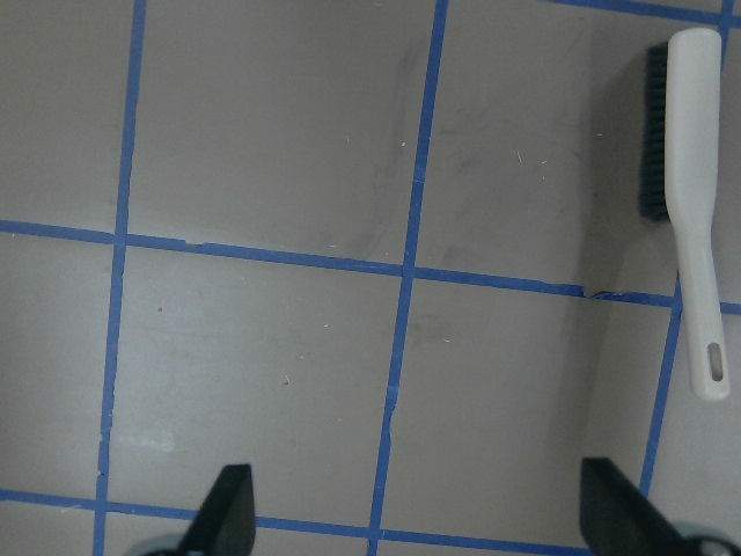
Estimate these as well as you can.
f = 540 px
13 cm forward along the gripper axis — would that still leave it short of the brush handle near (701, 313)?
yes
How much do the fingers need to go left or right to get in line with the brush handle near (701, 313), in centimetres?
22.6 cm to the right, roughly.
